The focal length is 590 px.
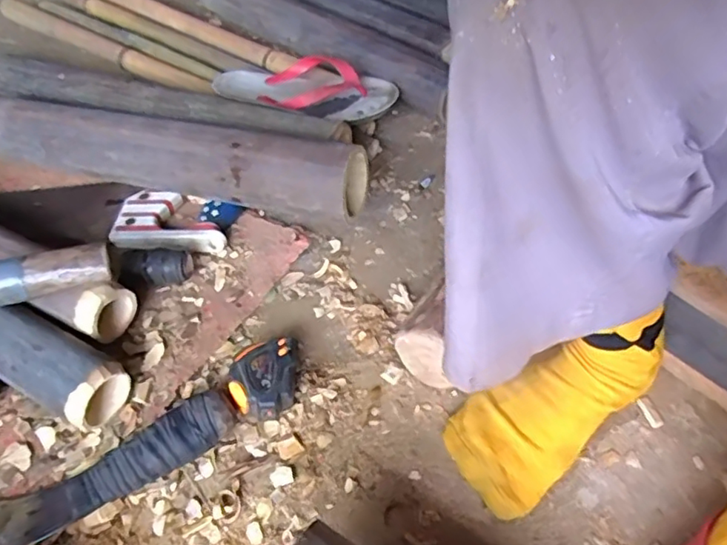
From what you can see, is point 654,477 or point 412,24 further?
point 412,24

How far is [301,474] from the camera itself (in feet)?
1.57

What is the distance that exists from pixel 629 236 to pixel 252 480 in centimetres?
34.2

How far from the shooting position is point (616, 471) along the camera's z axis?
497mm

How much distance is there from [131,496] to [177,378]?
0.348 feet

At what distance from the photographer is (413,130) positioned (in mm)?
769

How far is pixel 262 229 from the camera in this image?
63.5 cm

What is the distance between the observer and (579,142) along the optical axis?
24.4cm

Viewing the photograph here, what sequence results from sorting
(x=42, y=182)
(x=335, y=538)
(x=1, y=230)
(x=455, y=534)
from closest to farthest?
(x=335, y=538) < (x=455, y=534) < (x=1, y=230) < (x=42, y=182)

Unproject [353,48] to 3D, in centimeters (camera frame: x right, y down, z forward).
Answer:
(-1.4, -28.8, 76.0)

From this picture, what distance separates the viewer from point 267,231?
2.089 ft

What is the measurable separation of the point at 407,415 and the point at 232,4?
0.66 metres

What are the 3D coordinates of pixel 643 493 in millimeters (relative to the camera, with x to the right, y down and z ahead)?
(222, 176, 486)

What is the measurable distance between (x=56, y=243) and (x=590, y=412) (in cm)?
53.6

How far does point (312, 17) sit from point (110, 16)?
0.34 m

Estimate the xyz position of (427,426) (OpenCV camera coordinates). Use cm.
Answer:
(5.5, 13.2, 51.4)

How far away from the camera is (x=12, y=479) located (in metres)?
0.46

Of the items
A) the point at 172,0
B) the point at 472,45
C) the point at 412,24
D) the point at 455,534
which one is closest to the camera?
the point at 472,45

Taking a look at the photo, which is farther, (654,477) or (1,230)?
(1,230)

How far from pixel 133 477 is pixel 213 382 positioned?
108 millimetres

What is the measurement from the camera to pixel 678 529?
46.8cm

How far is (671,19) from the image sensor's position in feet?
0.67

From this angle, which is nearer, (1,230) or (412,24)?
(1,230)
